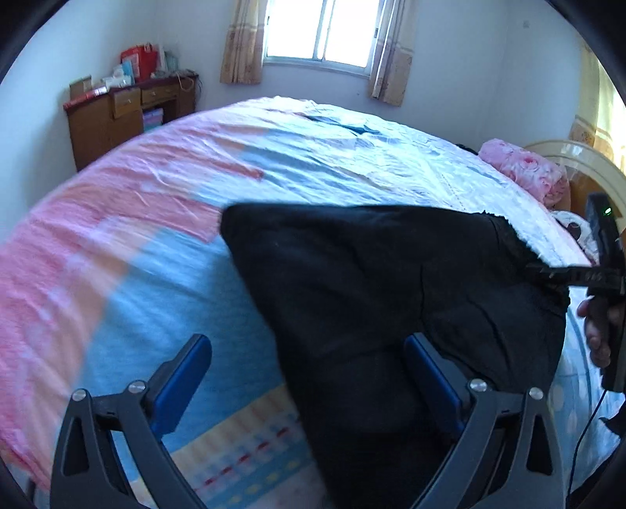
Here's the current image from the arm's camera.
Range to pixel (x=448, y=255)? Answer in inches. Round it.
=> About 5 in from the camera.
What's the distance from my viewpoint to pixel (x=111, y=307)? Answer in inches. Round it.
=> Close to 5 in.
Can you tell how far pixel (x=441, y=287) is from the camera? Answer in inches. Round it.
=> Maybe 5 in.
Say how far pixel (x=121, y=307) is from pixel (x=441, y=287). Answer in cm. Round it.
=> ~20 cm
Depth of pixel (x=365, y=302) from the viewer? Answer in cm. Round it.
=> The camera is 11 cm from pixel (x=365, y=302).
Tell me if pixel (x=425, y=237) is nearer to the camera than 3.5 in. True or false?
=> False.
